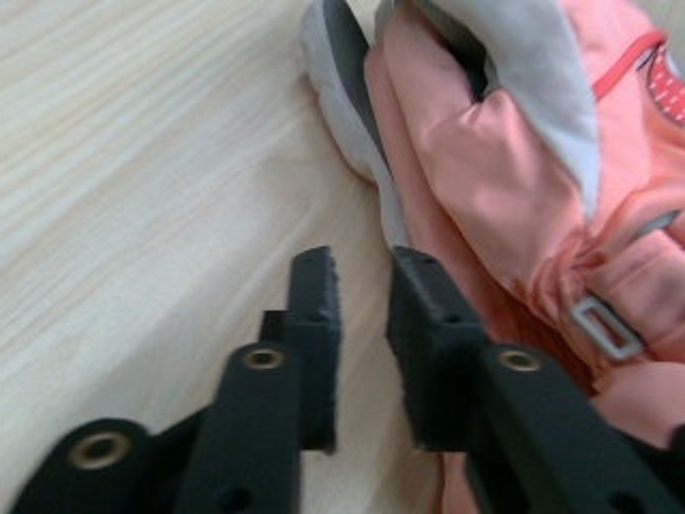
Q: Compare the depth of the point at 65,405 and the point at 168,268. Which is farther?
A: The point at 168,268, it's more distant.
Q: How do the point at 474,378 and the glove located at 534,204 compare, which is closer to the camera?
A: It looks like the point at 474,378 is nearer.
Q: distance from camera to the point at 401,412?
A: I'd say 151 mm.
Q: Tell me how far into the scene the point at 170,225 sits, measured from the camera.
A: Around 155 mm.
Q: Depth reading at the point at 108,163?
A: Looks like 158 mm.
